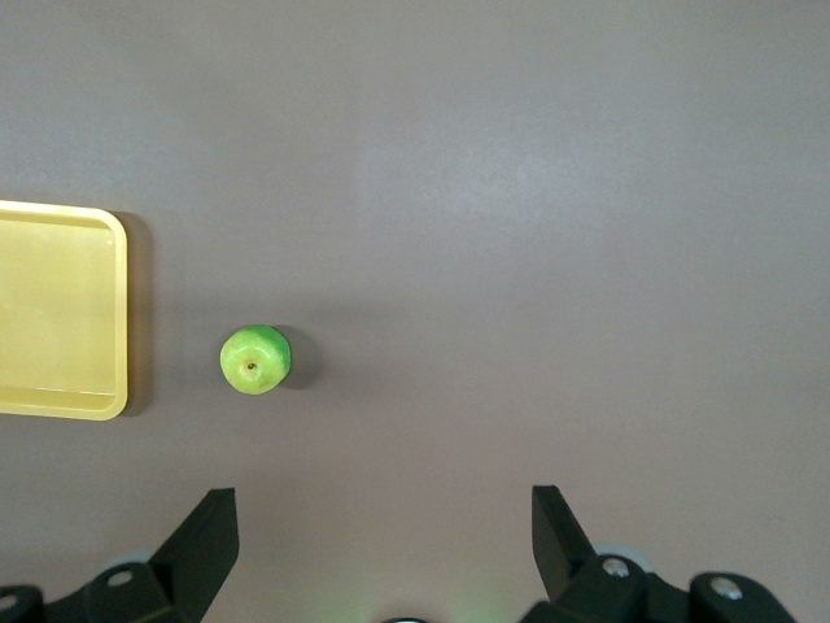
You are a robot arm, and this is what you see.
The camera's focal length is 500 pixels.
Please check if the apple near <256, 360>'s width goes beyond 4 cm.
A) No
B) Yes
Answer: B) Yes
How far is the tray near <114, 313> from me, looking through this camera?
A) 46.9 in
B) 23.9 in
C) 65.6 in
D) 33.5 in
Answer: B) 23.9 in
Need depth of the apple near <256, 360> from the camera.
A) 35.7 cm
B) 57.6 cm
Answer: B) 57.6 cm
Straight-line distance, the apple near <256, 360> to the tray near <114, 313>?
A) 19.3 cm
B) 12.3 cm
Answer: A) 19.3 cm
